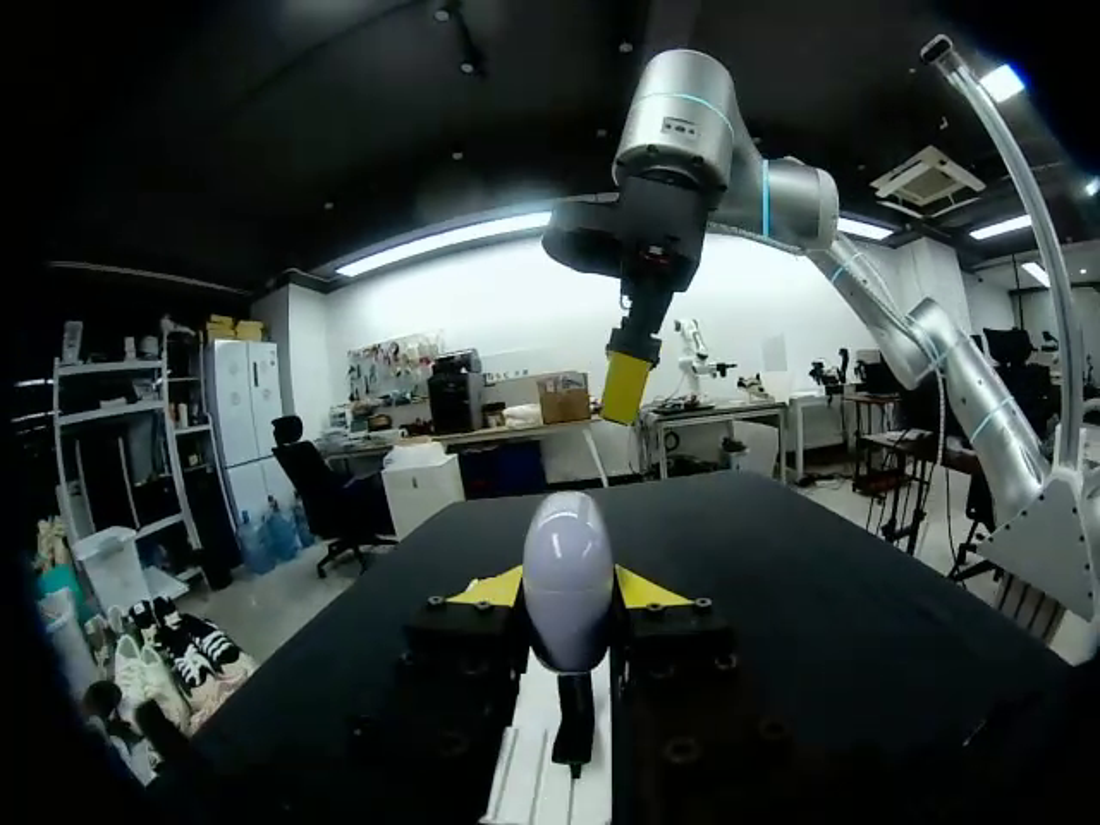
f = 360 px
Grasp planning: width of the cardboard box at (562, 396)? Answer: Width-wise, the cardboard box at (562, 396) comes in at 328 mm.
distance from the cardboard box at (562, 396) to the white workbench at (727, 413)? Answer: The estimated distance from the white workbench at (727, 413) to the cardboard box at (562, 396) is 1141 mm.
